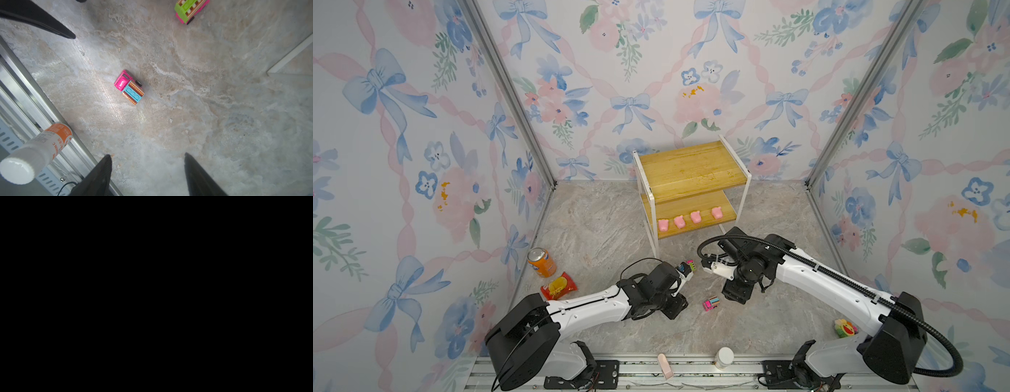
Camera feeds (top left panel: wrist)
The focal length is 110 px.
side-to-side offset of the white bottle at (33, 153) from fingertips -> Close to 15.5 centimeters left.
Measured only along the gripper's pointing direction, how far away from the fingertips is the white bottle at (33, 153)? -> Roughly 4.1 centimeters.
